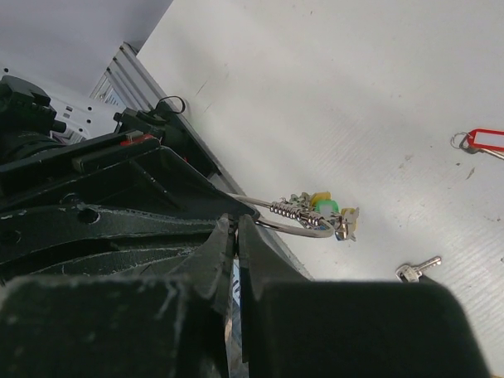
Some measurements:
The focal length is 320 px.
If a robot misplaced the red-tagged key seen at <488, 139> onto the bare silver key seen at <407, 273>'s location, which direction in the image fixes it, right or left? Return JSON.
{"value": "right"}

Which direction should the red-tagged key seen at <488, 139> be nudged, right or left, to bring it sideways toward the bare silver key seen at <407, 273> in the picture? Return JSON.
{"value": "left"}

